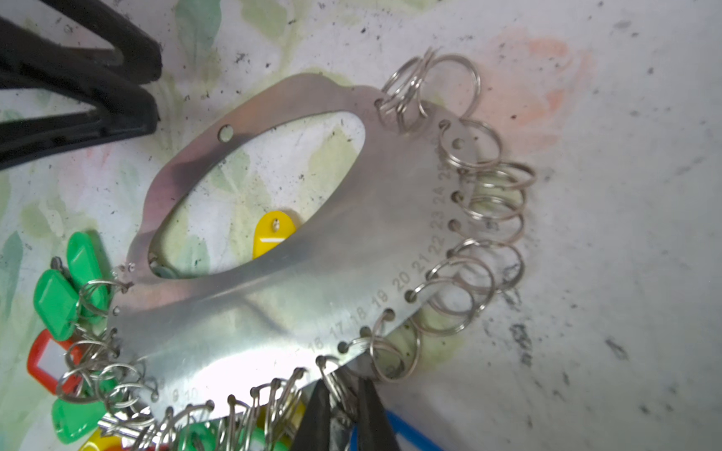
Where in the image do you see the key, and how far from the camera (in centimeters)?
(340,433), 9.7 centimeters

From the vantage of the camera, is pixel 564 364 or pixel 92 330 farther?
pixel 92 330

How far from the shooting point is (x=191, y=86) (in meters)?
0.144

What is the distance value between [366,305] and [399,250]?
2.2 centimetres

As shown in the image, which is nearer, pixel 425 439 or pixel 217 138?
pixel 425 439

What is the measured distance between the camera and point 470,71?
11.6 centimetres

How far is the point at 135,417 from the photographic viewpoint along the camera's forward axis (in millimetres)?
112

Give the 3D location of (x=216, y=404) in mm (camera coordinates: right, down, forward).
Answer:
(-57, 66, 105)

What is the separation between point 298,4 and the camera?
0.137 metres

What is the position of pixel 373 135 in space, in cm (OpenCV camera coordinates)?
(0.5, -3.4, 11.8)

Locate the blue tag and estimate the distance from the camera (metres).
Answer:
(422, 439), 0.099 metres

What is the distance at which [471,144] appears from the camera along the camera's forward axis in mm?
108

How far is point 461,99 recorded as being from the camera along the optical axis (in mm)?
115

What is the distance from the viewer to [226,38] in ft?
0.471

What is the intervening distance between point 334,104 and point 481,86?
60 millimetres

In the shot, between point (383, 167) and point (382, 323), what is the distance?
0.182 ft

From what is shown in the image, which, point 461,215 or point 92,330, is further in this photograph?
point 92,330

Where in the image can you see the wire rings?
[471,272]

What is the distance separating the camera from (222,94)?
0.139m
